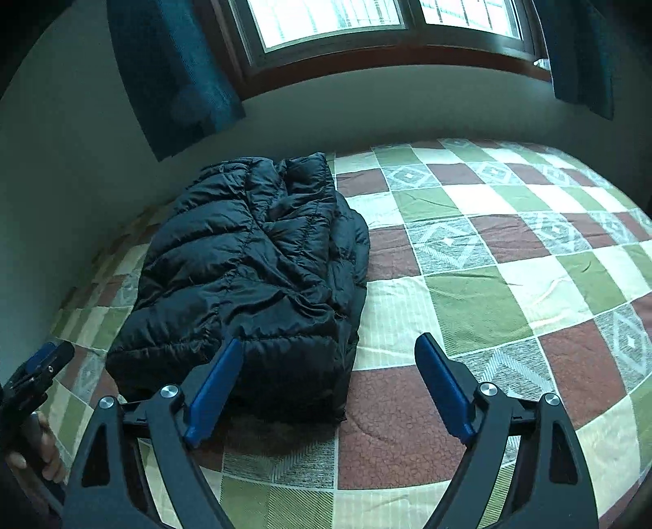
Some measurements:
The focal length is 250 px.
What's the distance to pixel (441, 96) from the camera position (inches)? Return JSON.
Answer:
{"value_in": 23.8}
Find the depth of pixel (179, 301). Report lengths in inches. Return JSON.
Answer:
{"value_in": 7.4}
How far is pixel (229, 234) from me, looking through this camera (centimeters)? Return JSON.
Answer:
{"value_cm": 24.9}
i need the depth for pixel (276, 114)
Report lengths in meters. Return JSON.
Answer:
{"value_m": 0.659}
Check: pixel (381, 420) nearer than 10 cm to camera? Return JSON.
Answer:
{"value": false}
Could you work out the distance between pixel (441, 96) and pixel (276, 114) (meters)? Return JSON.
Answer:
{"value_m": 0.538}
